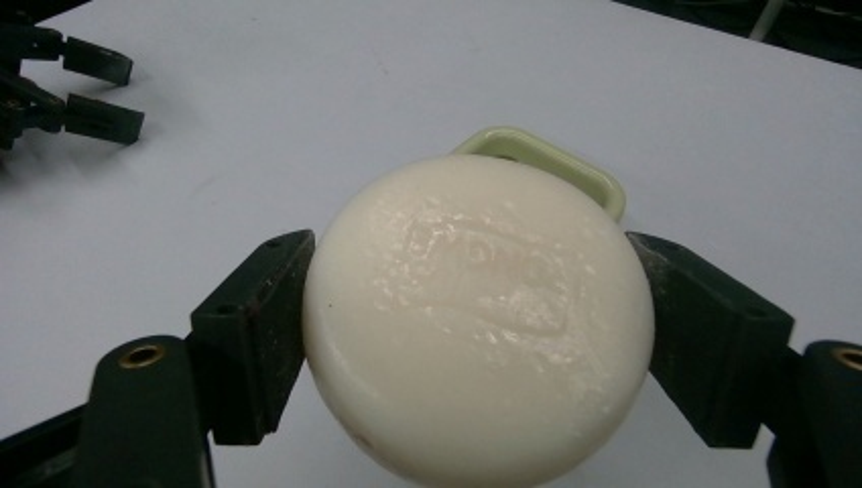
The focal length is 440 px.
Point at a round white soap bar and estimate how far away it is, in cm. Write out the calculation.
Pixel: (480, 301)
Edge pixels: (305, 321), (651, 321)
Apparent size = 651 - 305 = 346 px
Actual size ~ 6.2 cm
Distance from the camera = focal length * actual size / apparent size = 440 * 6.2 / 346 = 7.9 cm
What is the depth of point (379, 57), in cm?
34.0
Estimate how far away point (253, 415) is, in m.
0.070
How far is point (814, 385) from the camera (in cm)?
6.0
